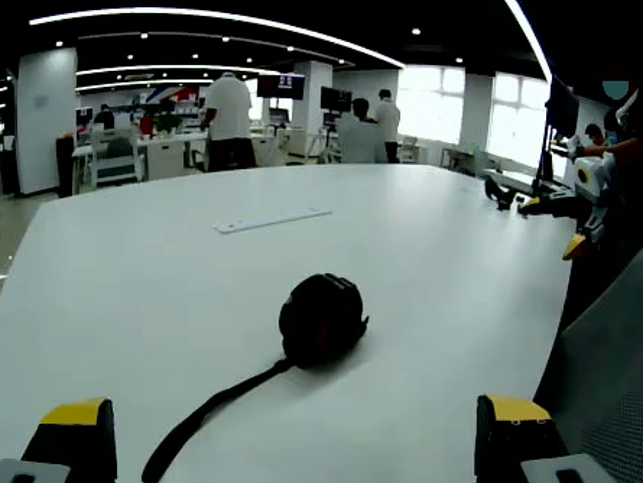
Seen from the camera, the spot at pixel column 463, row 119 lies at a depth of 486.8 centimetres.
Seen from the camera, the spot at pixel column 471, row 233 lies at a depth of 69.4 centimetres.
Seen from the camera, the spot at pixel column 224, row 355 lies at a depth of 27.6 centimetres.
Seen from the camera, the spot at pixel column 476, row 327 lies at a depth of 35.9 centimetres.
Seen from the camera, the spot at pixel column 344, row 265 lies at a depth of 47.4 centimetres.
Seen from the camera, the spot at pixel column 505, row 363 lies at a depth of 29.6 centimetres.
